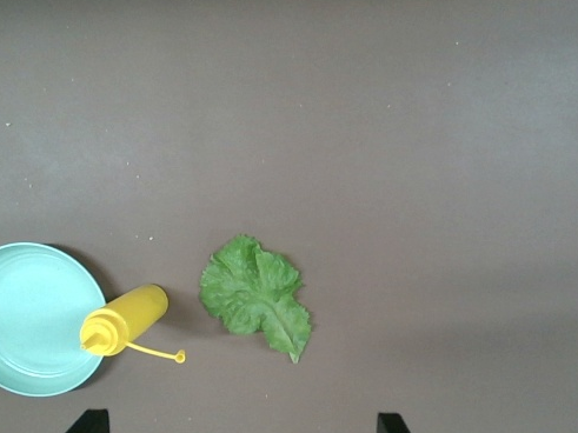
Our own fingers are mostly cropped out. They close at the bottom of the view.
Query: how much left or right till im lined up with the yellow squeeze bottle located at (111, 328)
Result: Left: 14.3 centimetres
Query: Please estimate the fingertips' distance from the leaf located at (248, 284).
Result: Around 39.4 centimetres
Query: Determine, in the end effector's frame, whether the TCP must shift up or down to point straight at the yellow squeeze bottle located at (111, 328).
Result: Down
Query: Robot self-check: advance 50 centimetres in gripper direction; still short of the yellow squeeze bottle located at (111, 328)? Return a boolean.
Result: False
